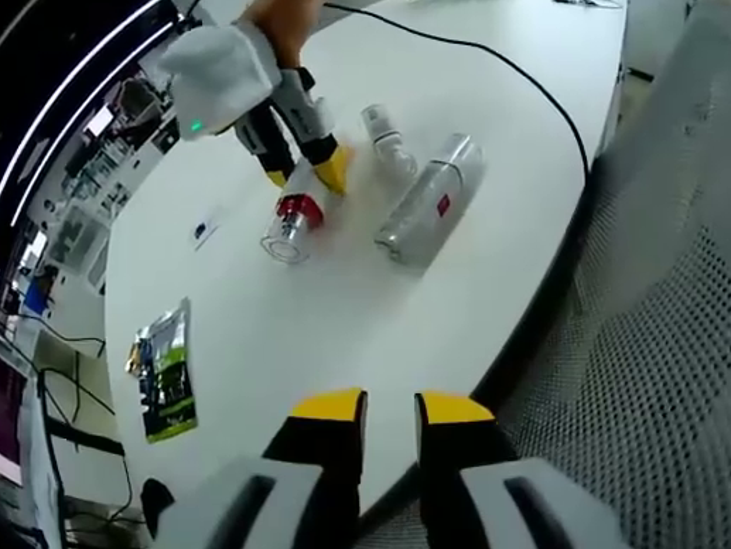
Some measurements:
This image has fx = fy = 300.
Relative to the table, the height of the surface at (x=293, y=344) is 0.0 centimetres.
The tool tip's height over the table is 5.9 centimetres.
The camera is 18.2 centimetres above the table.
